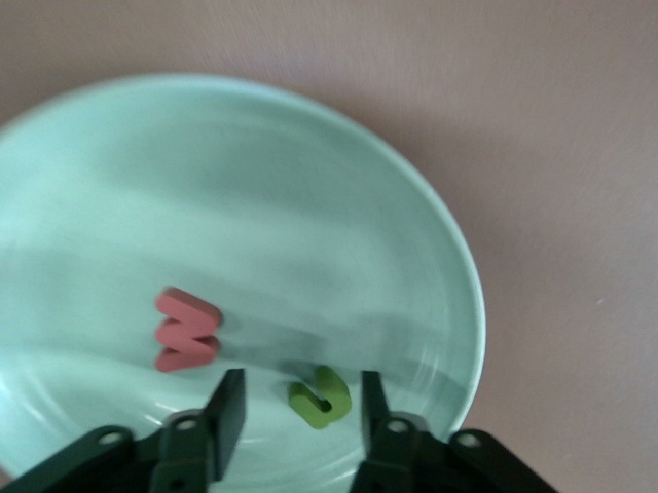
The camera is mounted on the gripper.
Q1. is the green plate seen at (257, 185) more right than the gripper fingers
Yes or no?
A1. No

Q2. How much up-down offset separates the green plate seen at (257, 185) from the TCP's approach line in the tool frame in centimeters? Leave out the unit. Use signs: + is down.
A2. -8.4

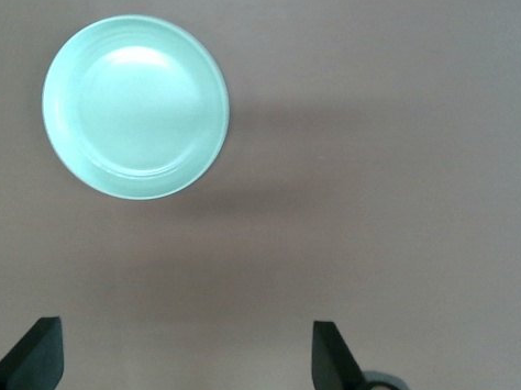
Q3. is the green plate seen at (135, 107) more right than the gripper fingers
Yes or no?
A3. No

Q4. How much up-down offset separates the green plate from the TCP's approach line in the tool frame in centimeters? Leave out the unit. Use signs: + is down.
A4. -9.8

